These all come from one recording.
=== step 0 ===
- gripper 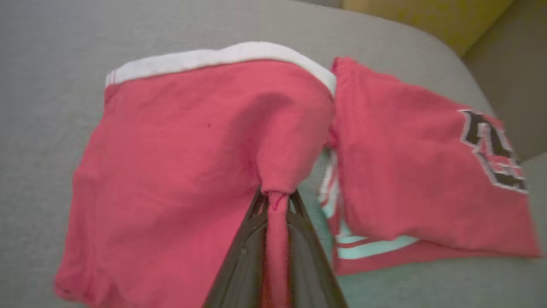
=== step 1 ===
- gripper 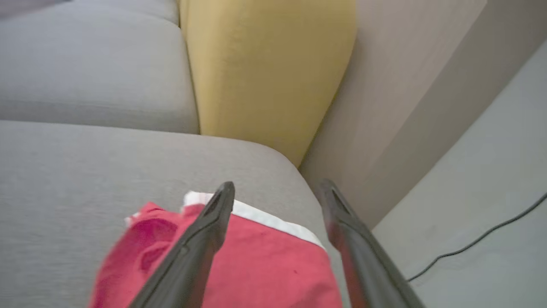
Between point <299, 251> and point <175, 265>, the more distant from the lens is point <299, 251>.
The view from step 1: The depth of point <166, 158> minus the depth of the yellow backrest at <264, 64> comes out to -99 mm.
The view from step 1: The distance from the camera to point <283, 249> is 229 mm.
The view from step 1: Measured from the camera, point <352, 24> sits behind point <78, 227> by 244 mm.
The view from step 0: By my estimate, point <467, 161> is 178 mm from the camera.
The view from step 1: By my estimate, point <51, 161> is 243 mm from the camera.
